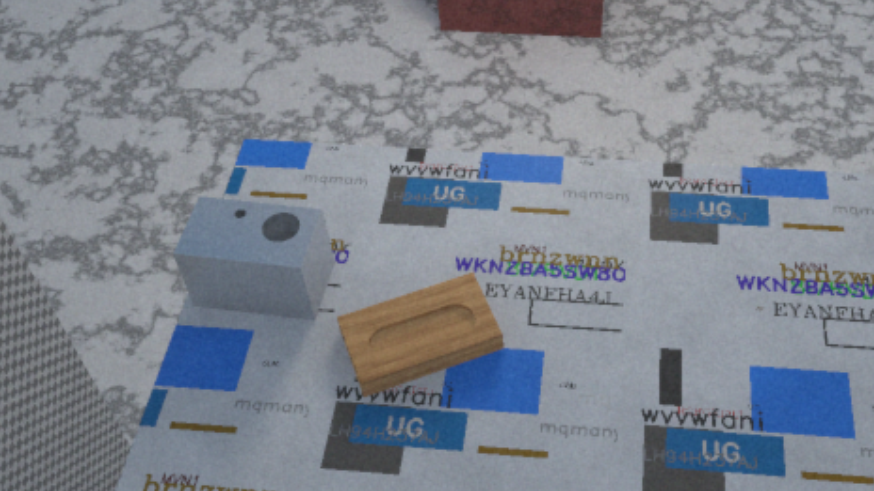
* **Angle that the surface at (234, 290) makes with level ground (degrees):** 90
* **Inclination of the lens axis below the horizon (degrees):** 51
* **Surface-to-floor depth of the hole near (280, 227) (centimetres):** 2.3
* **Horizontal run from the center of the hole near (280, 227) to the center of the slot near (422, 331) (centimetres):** 13.1
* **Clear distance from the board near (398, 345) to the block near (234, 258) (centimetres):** 2.4
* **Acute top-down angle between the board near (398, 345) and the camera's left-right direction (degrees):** 19
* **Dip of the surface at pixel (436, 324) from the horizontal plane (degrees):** 1
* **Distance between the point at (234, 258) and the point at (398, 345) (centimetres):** 14.4
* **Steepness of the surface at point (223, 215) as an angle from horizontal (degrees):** 0
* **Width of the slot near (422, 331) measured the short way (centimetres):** 3.4
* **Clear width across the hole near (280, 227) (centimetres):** 3.0
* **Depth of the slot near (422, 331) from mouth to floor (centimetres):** 0.4
